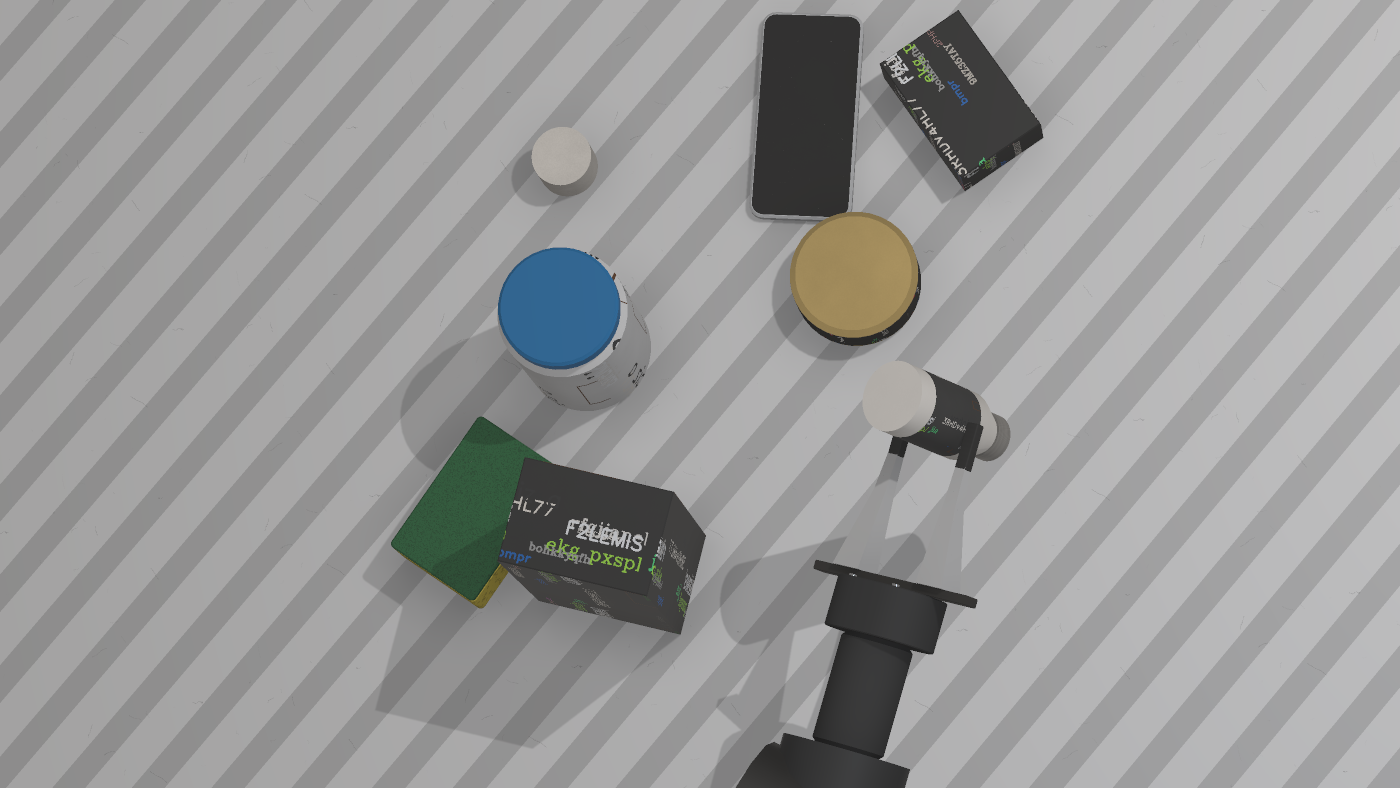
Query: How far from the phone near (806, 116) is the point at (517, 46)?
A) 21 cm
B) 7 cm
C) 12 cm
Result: A) 21 cm
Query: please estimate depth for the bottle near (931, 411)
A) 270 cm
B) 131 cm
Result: A) 270 cm
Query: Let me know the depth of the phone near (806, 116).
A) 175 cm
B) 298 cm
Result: B) 298 cm
